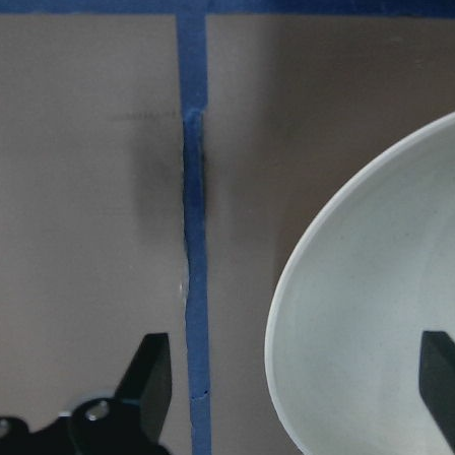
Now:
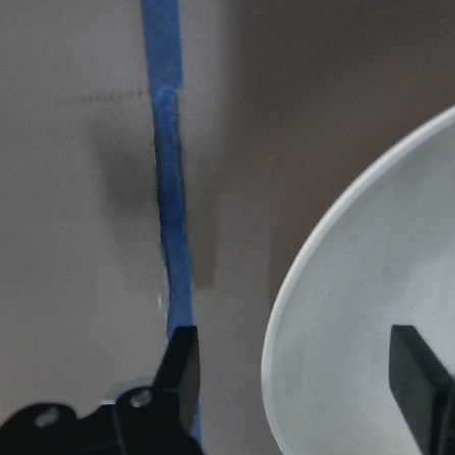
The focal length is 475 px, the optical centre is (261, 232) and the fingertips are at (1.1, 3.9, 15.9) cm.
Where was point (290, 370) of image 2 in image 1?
[290, 351]
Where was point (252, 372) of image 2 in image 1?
[258, 355]
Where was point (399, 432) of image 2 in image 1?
[389, 418]
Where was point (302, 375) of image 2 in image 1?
[300, 357]
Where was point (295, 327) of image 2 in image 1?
[294, 314]
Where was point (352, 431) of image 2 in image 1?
[345, 412]
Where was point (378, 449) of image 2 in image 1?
[369, 432]
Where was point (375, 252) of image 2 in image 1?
[363, 250]
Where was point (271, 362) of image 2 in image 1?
[273, 345]
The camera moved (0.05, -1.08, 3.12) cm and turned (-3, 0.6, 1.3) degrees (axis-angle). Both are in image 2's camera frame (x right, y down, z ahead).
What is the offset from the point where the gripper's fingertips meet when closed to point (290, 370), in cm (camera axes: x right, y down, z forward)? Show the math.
In image 1: (290, 351)
Lens distortion: small
Without the rotation = (290, 351) rotated by (3, -0.6, -1.3) degrees = (287, 324)
Parallax in y = 324 - 370 = -46 px
Pixels from centre = 324 - 232 = 92 px
Depth = (focal length * move down - pixels from centre * move ahead) / parallax = (475 * (-1.08) - 92 * 3.12) / (-46) = (-513 - 287.04) / (-46) = -800.04 / (-46) = 17.4 cm
Right of the camera = (x - centre x) * depth / focal length = (290 - 261) * 17.4 / 475 = 1.1 cm
Down from the camera = (y - centre y) * depth / focal length = (370 - 232) * 17.4 / 475 = 5.1 cm
Offset = (right, down, depth) - fingertips = (1.1, 5.1, 17.4) - (1.1, 3.9, 15.9) = (0.0, 1.2, 1.5) cm
If I closed now, would that point be between the fingertips? maybe
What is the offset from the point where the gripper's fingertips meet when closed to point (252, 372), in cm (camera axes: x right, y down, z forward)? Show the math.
In image 1: (258, 355)
Lens distortion: small
Without the rotation = (258, 355) rotated by (3, -0.6, -1.3) degrees = (256, 329)
Parallax in y = 329 - 372 = -43 px
Pixels from centre = 329 - 232 = 97 px
Depth = (focal length * move down - pixels from centre * move ahead) / parallax = (475 * (-1.08) - 97 * 3.12) / (-43) = (-513 - 302.64) / (-43) = -815.64 / (-43) = 19.0 cm
Right of the camera = (x - centre x) * depth / focal length = (252 - 261) * 19.0 / 475 = -0.4 cm
Down from the camera = (y - centre y) * depth / focal length = (372 - 232) * 19.0 / 475 = 5.6 cm
Offset = (right, down, depth) - fingertips = (-0.4, 5.6, 19.0) - (1.1, 3.9, 15.9) = (-1.5, 1.7, 3.1) cm
If I closed now, would that point be between the fingertips? no
